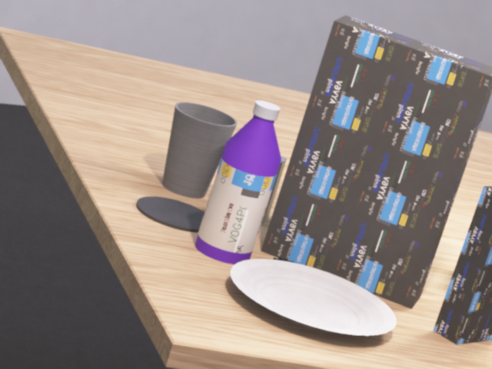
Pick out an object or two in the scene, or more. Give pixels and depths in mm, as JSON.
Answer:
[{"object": "coaster", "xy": [171, 213], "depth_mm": 2239}, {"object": "cup", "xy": [195, 148], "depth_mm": 2306}]

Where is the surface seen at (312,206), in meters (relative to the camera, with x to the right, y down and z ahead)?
(0.080, 0.026, 2.185)

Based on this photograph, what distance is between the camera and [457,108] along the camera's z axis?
2111 mm

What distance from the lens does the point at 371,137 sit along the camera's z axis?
7.044 feet

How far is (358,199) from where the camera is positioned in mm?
2167

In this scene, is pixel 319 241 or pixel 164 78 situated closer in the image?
pixel 319 241

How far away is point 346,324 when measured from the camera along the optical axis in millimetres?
2045

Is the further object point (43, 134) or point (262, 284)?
point (43, 134)

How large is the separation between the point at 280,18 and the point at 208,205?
3.027 metres

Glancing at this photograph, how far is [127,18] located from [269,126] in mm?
2760

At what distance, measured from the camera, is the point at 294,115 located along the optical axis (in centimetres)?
291.3

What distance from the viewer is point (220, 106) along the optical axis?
2828mm

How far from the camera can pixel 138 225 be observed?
7.123 ft

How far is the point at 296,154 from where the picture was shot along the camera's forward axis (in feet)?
7.143

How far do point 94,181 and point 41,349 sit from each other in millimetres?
1067

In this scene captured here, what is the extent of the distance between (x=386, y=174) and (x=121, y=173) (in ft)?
1.255

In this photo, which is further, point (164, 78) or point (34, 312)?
point (34, 312)

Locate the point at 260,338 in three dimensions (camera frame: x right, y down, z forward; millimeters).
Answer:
(16, 165, 1938)
